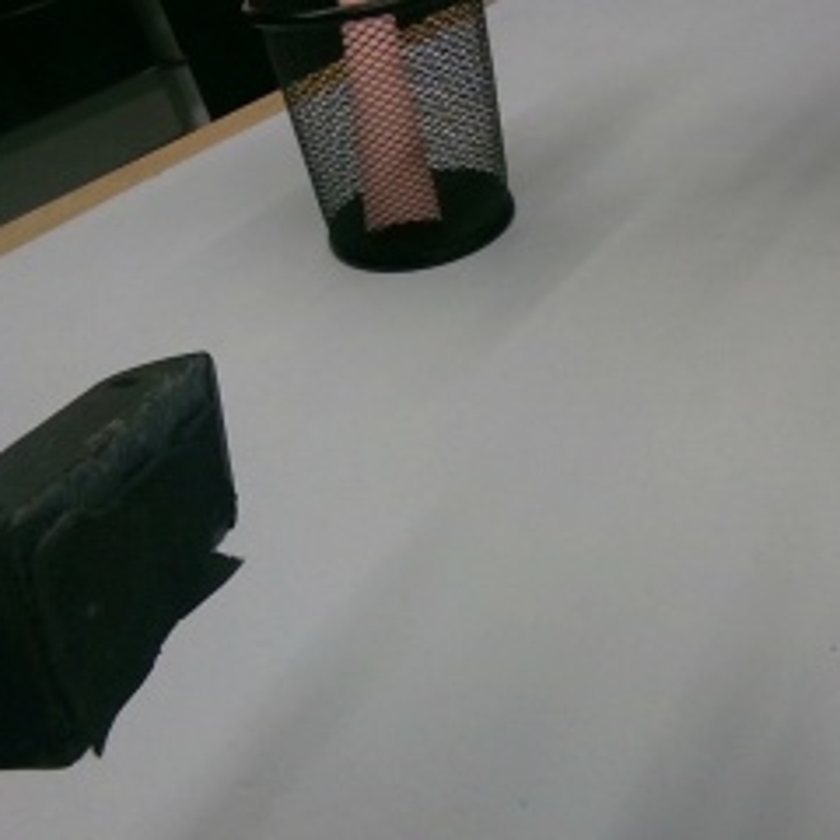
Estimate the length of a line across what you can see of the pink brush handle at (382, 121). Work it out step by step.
Actual span ≈ 2.2 cm
Edge pixels: (358, 126), (417, 115)
Apparent span = √((417 − 358)² + (126 − 115)²) = 60 px
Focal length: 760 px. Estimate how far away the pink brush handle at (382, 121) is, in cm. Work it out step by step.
Distance = focal length × actual span / apparent span = 760 × 2.2 / 60 = 27.9 cm
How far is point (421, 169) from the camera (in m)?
0.29
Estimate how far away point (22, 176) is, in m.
1.54
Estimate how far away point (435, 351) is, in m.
0.27
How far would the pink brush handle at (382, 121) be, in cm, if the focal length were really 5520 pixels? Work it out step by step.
Distance = focal length × actual span / apparent span = 5520 × 2.2 / 60 = 202.4 cm
